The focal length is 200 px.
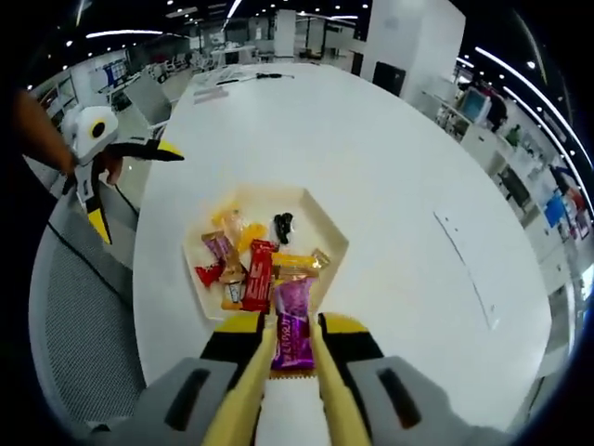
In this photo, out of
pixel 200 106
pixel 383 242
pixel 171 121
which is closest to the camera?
pixel 383 242

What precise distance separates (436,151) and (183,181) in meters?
0.757

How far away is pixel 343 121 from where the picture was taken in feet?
1.712

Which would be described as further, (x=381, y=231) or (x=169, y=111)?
(x=169, y=111)

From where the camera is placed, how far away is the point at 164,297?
0.217 metres

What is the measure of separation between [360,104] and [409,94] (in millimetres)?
2140

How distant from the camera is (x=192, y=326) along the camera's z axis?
0.202 metres

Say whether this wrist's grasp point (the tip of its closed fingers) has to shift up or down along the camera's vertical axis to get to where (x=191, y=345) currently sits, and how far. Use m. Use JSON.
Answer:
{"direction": "down", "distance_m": 0.093}

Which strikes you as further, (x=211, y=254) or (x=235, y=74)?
(x=235, y=74)

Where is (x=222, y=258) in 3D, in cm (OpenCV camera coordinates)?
(-8.8, 3.9, 23.0)

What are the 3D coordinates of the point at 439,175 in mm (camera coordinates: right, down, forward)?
(414, -148, 424)

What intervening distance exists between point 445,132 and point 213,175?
40.29 inches

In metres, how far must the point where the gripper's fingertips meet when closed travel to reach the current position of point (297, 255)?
0.136

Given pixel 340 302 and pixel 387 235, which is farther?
pixel 387 235

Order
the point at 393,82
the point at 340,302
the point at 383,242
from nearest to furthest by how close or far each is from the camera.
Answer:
the point at 340,302 < the point at 383,242 < the point at 393,82

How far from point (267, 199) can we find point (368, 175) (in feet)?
0.735

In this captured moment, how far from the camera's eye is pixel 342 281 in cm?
25.2

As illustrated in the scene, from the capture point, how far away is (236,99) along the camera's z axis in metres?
0.594

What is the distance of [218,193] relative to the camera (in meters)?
0.326

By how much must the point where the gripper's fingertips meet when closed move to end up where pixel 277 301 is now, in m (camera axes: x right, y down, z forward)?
(-0.023, 0.000, 0.011)

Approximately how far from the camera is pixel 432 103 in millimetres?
1892

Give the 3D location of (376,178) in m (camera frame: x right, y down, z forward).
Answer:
(0.175, -0.102, 0.376)

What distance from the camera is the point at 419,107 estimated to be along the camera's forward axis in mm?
1965

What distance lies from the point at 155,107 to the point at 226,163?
122.1cm

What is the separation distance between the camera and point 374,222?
31.2 centimetres

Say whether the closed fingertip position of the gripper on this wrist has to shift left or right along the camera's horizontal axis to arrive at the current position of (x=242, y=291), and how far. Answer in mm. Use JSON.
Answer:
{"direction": "left", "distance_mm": 73}

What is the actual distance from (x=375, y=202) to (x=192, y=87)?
1099 mm
